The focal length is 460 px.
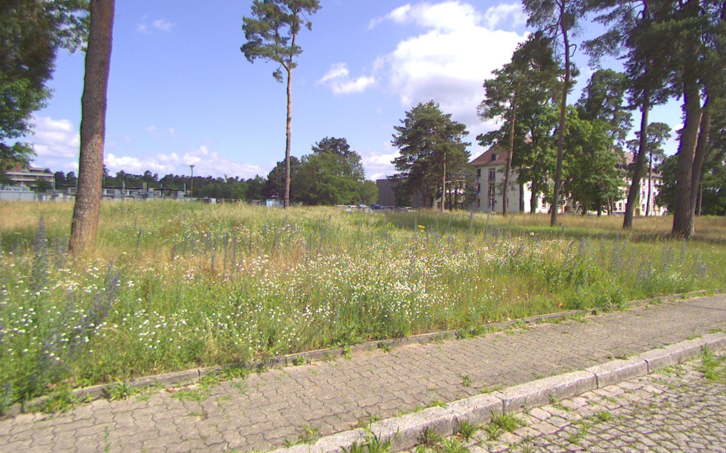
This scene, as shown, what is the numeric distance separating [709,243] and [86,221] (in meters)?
19.8

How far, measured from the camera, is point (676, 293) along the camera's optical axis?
8022 millimetres

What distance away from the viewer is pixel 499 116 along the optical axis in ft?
225

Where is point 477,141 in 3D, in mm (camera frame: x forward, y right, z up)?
(61302, 15005, 10856)

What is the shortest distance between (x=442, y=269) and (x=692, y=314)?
3365mm

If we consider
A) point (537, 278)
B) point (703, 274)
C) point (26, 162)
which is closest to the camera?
point (537, 278)

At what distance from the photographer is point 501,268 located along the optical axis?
281 inches

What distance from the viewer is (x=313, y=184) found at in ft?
247

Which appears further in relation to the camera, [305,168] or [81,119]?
[305,168]

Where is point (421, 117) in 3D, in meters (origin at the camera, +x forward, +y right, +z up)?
(57.50, 7.19, 13.11)

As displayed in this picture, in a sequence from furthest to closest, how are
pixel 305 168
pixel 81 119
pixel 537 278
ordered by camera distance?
pixel 305 168 → pixel 81 119 → pixel 537 278

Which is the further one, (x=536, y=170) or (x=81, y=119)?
(x=536, y=170)

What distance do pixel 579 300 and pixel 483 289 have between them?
5.43ft

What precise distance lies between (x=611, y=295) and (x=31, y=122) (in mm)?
25549

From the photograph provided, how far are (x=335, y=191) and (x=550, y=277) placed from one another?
67.7m

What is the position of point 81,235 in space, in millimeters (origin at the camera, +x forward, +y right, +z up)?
(8533, -5400, -161)

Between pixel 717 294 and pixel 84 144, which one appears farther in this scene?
pixel 84 144

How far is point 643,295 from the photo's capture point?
765 centimetres

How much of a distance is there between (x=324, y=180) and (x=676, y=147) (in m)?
55.8

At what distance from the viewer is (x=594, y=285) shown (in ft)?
23.9

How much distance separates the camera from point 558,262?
7.45 metres

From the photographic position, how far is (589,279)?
7302 mm

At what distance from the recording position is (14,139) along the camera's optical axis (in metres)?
21.3
